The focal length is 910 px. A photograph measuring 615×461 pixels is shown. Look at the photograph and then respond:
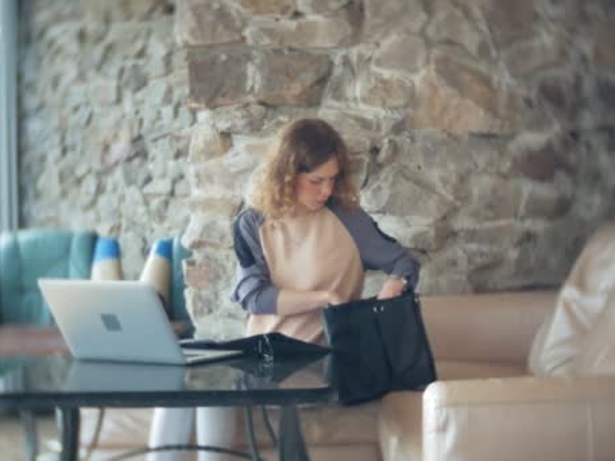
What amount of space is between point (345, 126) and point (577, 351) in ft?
3.85

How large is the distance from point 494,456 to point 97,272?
3347mm

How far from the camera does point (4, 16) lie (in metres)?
5.54

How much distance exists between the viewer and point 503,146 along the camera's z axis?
3.55 m

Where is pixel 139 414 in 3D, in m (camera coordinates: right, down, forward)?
(-0.57, 0.63, 3.10)

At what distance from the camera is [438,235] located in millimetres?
3466

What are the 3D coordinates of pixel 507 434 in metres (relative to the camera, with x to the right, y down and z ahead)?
(0.42, 0.43, 1.91)

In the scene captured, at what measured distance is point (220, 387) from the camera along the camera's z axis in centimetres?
193

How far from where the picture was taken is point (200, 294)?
3.53 m

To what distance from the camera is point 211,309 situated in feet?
11.6

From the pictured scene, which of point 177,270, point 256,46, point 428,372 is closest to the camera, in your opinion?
point 428,372

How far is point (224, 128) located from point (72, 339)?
1358mm

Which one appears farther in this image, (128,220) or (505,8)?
(128,220)

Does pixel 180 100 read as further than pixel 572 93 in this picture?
Yes

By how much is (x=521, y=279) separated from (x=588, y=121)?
694 mm

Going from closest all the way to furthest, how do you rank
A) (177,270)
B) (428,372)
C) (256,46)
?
1. (428,372)
2. (256,46)
3. (177,270)

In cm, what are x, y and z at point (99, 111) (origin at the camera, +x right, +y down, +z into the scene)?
(-126, -72, 553)

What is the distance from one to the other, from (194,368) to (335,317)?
0.45 m

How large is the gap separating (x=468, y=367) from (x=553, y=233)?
29.9 inches

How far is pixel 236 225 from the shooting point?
2847 millimetres

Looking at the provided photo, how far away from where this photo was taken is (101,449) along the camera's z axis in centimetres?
294

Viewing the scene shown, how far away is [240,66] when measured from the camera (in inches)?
134
